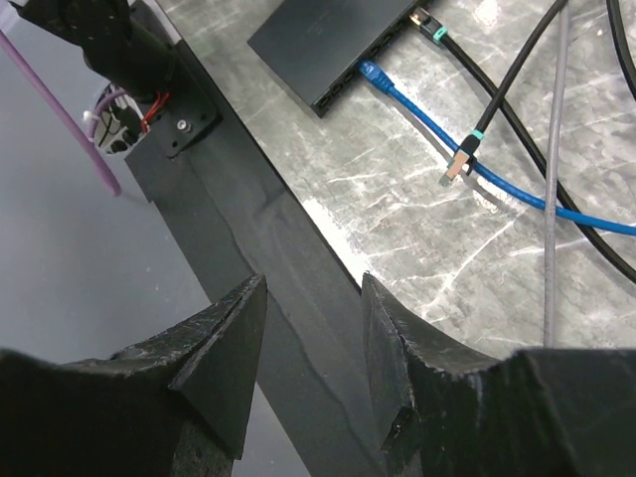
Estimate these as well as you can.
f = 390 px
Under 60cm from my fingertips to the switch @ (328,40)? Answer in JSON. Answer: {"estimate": true}
